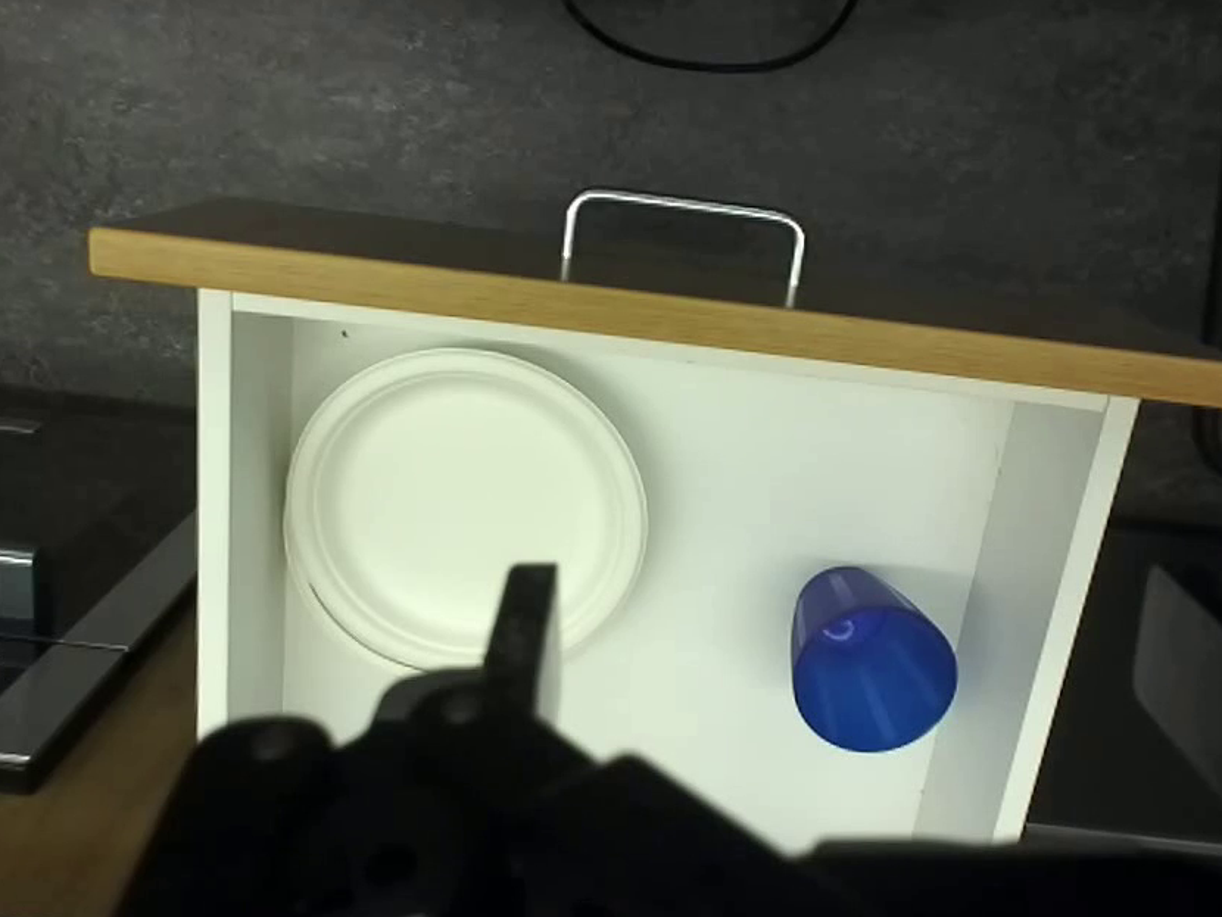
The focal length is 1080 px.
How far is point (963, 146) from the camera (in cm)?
118.9
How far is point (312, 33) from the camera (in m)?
1.180
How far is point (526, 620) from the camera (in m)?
0.137
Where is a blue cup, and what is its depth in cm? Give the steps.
Pixel: (875, 673)
Edges: (806, 725), (914, 606)
Size in the image = sqrt((914 - 806)^2 + (725 - 606)^2) = 161 px
True size: about 7.7 cm
Depth = focal length * true size / size in the image = 1080 * 7.7 / 161 = 51.7 cm
